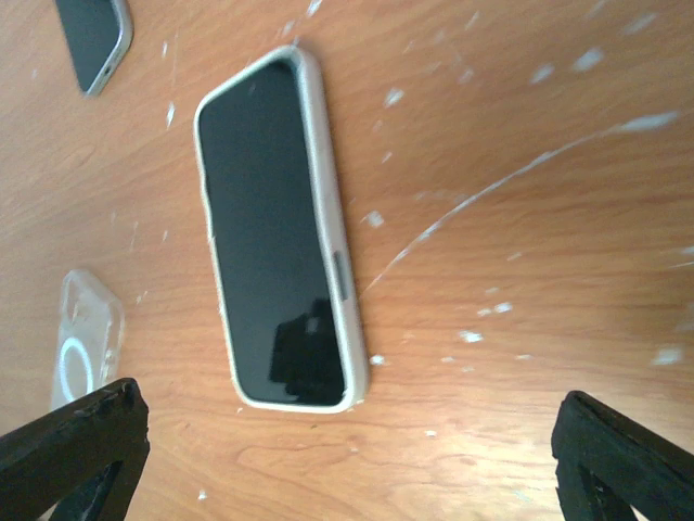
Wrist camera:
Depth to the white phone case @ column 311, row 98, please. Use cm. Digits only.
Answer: 16.8
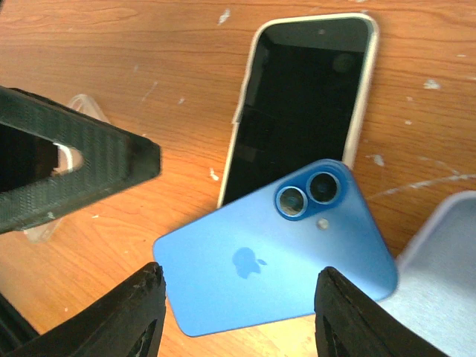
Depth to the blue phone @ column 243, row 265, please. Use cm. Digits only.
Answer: 16.8
